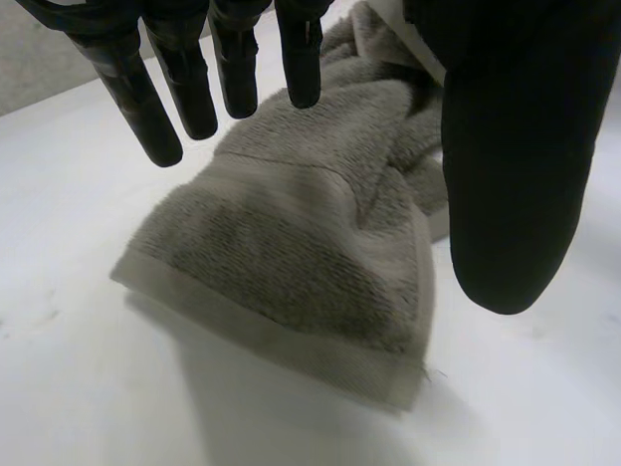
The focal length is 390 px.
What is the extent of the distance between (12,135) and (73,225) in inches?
13.85

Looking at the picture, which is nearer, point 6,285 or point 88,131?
point 6,285

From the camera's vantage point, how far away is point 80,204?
328 millimetres

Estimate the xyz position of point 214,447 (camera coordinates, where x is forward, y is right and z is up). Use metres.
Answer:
(0.170, -0.042, -0.094)

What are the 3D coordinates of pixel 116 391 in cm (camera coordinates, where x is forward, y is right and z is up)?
(19.1, -9.5, -7.8)

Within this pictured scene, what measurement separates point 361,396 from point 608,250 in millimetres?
172

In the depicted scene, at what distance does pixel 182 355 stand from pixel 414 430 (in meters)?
0.118

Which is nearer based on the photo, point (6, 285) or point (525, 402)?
point (525, 402)

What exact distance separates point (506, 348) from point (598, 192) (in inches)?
5.82

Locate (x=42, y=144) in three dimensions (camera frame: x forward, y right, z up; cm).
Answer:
(47.2, -32.7, 10.8)

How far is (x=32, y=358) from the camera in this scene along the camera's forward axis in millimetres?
213

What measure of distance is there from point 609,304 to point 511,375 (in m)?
0.073

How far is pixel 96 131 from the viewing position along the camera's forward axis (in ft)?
1.503

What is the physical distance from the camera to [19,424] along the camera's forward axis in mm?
187

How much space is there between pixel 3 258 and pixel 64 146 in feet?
0.656

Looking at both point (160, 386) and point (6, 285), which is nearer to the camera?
point (160, 386)

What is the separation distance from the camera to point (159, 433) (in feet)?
0.576

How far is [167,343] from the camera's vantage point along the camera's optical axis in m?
0.207

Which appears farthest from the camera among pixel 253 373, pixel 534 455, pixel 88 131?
pixel 88 131

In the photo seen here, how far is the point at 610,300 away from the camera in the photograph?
20.5 centimetres

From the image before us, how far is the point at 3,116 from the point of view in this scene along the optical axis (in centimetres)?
64.9

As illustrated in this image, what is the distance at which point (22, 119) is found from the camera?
59.6cm

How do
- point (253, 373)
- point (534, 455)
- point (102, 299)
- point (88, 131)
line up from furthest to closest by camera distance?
point (88, 131), point (102, 299), point (253, 373), point (534, 455)
